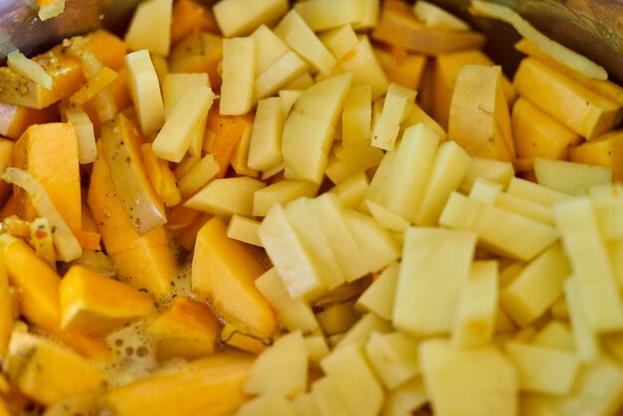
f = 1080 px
Looking at the pale yellow potato cube at x=498, y=228, how wide is it?

1.2 cm

If I'm looking through this camera, how far away is the pale yellow potato cube at x=498, y=228?
(A) 50.3 cm (B) 86.2 cm (C) 29.4 cm

(C) 29.4 cm

